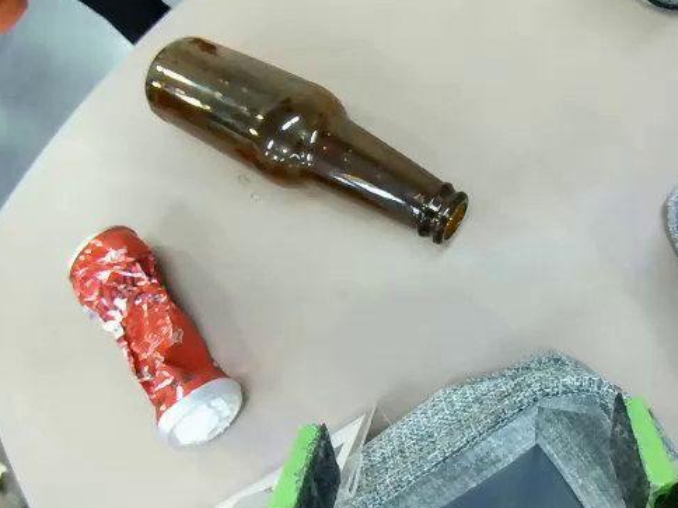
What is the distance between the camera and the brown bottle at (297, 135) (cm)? 22.7 centimeters from the camera.
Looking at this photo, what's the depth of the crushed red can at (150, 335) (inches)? I'd estimate 9.9 inches.
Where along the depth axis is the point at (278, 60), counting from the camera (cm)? Approximately 29.0 centimeters.
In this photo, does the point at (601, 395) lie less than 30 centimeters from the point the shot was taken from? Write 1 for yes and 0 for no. 1
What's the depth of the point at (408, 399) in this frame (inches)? The point at (408, 399) sits about 9.3 inches away.
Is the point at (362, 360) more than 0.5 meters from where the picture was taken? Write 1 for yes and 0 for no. 0
